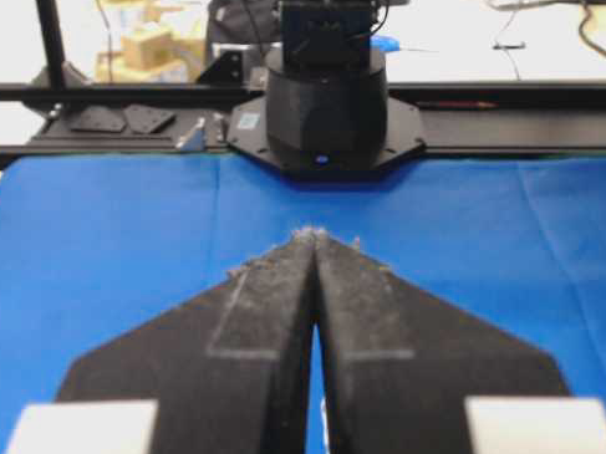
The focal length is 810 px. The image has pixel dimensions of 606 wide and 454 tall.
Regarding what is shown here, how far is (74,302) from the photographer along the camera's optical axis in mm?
611

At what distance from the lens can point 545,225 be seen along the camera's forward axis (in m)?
0.69

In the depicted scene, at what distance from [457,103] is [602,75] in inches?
11.08

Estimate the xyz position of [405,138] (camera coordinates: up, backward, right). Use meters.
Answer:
(0.088, -0.803, 0.102)

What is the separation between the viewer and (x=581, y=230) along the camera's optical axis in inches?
26.98

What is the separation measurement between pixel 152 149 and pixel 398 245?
11.87 inches

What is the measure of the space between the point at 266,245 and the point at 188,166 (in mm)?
163

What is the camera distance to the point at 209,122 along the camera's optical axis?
872 mm

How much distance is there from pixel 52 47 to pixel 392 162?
1.425 ft

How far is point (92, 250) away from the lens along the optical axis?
67.0cm

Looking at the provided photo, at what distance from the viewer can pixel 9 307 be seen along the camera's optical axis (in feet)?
1.99

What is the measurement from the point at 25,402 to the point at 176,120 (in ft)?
1.46

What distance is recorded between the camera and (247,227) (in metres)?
0.70

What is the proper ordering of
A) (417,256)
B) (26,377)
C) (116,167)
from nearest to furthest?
1. (26,377)
2. (417,256)
3. (116,167)

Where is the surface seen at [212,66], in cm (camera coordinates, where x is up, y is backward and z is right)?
(19.3, -97.2, -10.9)

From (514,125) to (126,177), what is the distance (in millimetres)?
424

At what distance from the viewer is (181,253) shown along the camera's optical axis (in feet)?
2.18

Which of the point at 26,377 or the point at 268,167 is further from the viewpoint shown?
the point at 268,167

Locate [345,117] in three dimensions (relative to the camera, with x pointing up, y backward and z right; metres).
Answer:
(0.103, -0.761, 0.040)

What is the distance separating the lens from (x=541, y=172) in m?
0.77

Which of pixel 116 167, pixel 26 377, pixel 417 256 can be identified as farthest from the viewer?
pixel 116 167

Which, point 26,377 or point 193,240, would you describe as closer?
point 26,377

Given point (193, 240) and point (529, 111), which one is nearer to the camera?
point (193, 240)
